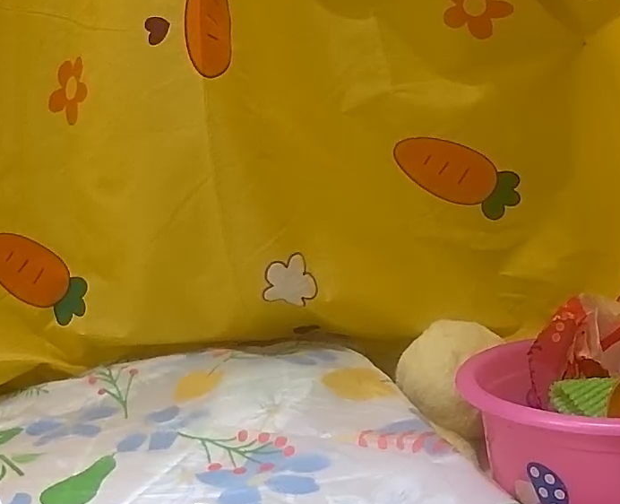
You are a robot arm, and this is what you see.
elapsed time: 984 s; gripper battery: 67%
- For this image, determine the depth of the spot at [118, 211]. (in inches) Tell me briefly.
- 24.6 inches or so.
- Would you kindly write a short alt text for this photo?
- A pink tub and a fluffy pale object sit beside flower-print fabric, in front of a yellow carrot-patterned backdrop.
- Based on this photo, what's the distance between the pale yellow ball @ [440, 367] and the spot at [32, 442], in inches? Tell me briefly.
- 17.9 inches
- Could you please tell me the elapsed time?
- 984 s
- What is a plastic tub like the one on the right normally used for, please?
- Holding or carrying things, or washing.
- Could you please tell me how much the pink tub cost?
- Sorry, the photo can't show its price.
